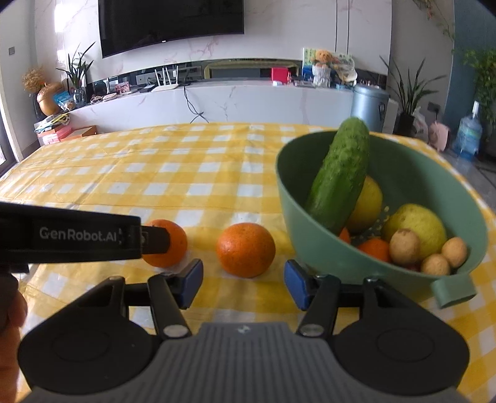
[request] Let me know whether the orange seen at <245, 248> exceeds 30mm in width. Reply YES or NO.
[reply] YES
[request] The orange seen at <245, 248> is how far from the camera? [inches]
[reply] Approximately 6.7in.
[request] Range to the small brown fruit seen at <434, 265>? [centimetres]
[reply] It's 12.2cm away.
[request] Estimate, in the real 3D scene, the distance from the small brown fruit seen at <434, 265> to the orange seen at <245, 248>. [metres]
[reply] It comes to 0.145m.
